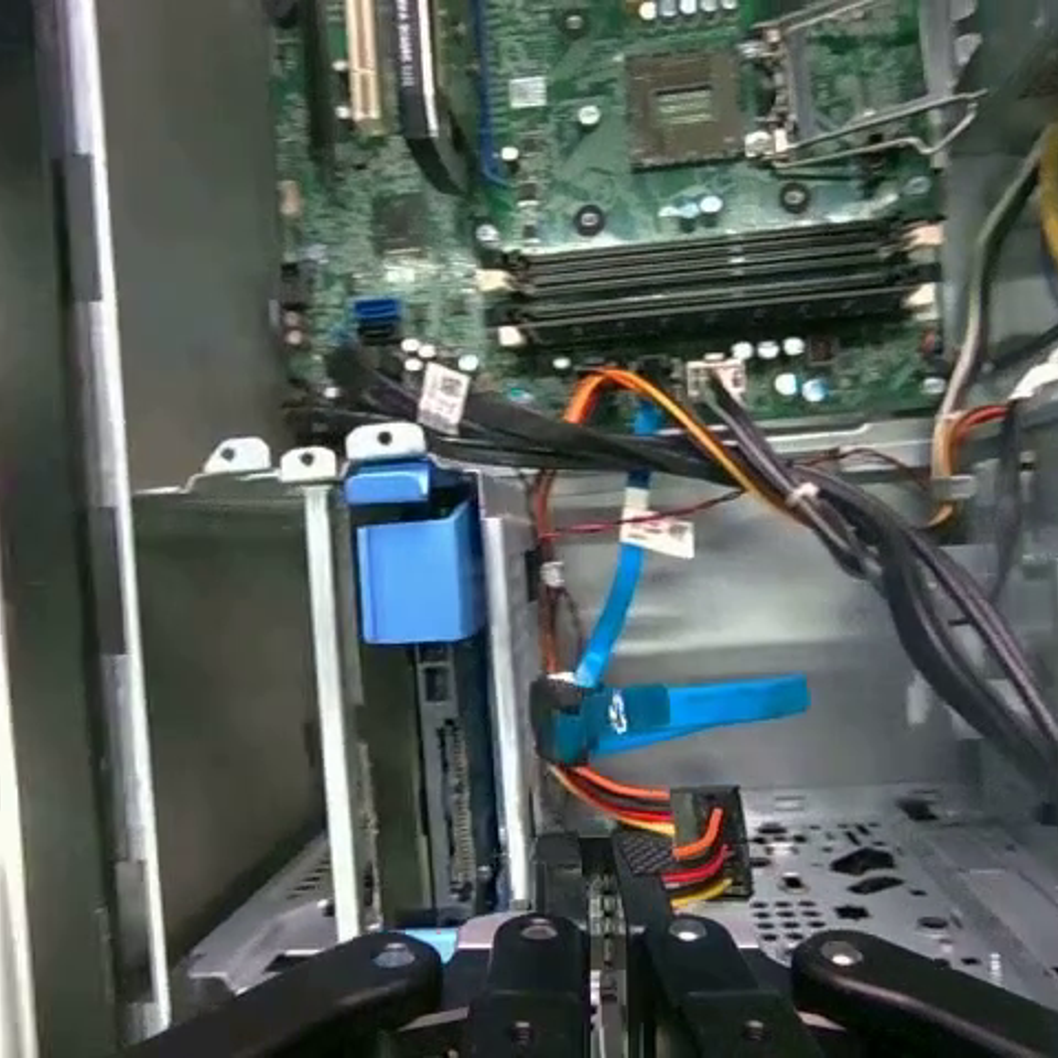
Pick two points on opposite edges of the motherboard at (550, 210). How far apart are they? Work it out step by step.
Physical size ≈ 24.5 cm
Endpoints: (281, 210), (940, 210)
Apparent size = 940 - 281 = 659 px
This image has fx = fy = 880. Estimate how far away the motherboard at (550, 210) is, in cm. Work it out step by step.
Distance = focal length × physical size / apparent size = 880 × 24.5 / 659 = 32.7 cm
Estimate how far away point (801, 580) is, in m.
0.335
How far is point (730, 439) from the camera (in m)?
0.274
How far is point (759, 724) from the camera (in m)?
0.336
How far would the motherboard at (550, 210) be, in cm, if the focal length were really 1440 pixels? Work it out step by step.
Distance = focal length × physical size / apparent size = 1440 × 24.5 / 659 = 53.5 cm
